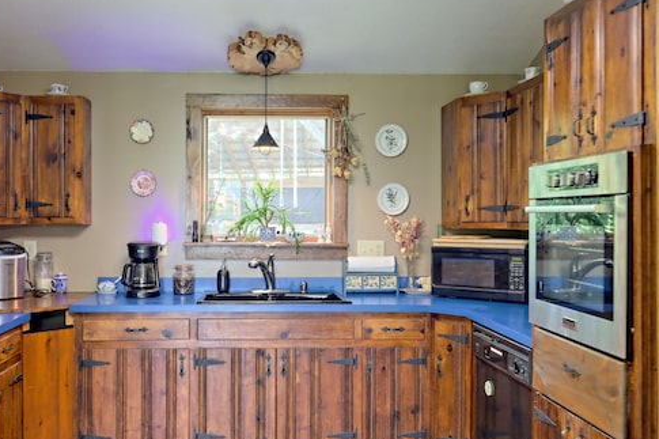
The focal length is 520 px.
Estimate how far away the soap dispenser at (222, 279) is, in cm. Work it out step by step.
Edge pixels: (224, 260), (224, 293)
Actual size ≈ 22.1 cm
Apparent size = 293 - 260 = 33 px
Depth = focal length · actual size / apparent size = 520 · 22.1 / 33 = 348.2 cm
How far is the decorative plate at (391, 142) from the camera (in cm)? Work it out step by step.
Edge pixels: (391, 123), (391, 158)
Actual size ≈ 23.4 cm
Apparent size = 158 - 123 = 35 px
Depth = focal length · actual size / apparent size = 520 · 23.4 / 35 = 347.7 cm
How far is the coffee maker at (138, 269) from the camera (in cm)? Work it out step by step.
Edge pixels: (140, 241), (140, 297)
Actual size ≈ 35.1 cm
Apparent size = 297 - 241 = 56 px
Depth = focal length · actual size / apparent size = 520 · 35.1 / 56 = 325.9 cm
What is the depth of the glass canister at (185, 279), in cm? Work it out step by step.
Edge pixels: (183, 263), (183, 295)
Actual size ≈ 20.5 cm
Apparent size = 295 - 263 = 32 px
Depth = focal length · actual size / apparent size = 520 · 20.5 / 32 = 333.1 cm
